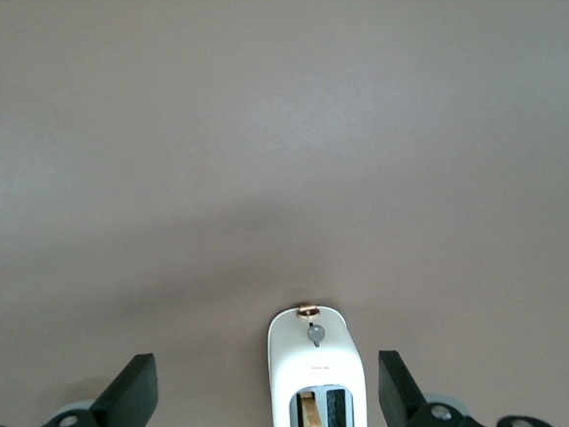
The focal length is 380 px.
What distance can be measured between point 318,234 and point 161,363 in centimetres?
36.1

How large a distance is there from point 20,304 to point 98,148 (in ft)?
0.989

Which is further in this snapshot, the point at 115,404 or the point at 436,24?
the point at 436,24

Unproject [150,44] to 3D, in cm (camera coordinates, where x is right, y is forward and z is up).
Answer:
(-20.5, 58.1, 25.8)

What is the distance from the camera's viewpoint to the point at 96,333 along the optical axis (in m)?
0.653

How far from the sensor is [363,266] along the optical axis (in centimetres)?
65.0

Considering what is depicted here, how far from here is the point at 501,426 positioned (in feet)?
0.311

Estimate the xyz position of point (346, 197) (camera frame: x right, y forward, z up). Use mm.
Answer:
(104, 630, 26)

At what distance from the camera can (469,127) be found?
617 mm

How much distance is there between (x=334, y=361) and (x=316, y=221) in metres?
0.223

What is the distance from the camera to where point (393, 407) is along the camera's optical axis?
0.412ft

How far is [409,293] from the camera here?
0.660 m

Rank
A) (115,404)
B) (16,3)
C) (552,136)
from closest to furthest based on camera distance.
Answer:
(115,404)
(16,3)
(552,136)

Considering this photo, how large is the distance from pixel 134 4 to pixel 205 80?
0.149 metres

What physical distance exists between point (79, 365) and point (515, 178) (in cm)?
82.8

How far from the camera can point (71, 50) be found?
0.579 m

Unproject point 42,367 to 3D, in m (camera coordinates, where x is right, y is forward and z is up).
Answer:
(-0.425, 0.659, -0.270)

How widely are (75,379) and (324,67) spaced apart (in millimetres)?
686

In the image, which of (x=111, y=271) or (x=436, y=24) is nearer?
(x=436, y=24)

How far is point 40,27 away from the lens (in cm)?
57.3

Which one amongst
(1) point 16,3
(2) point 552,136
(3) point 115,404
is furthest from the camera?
(2) point 552,136

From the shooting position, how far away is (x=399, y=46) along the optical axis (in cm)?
59.3
